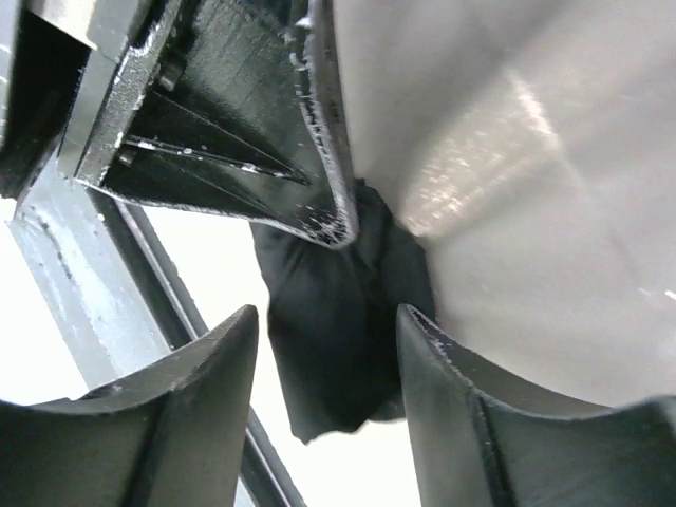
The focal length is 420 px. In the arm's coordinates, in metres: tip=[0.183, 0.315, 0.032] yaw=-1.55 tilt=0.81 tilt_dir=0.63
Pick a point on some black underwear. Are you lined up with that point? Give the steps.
Black underwear: pixel (338, 338)
Spot straight below the gripper: (327, 313)
Error right in the picture ≈ 0.010 m
Error up in the picture ≈ -0.003 m
Picture right, in the arm's axes = (cos(yaw), sin(yaw)) = (cos(-1.55), sin(-1.55)) = (0.021, -1.000)
Picture up, in the arm's axes = (-sin(yaw), cos(yaw)) = (1.000, 0.021)
Move = error right × picture right + error up × picture up = 0.010 × (0.021, -1.000) + (-0.003) × (1.000, 0.021) = (-0.003, -0.010) m
Target = tip + move = (0.183, 0.315) + (-0.003, -0.010) = (0.180, 0.305) m
Distance to move = √((-0.003)² + (-0.010)²) = 0.010 m
Lined up (within 0.02 m)? 0.010 < 0.02, so yes
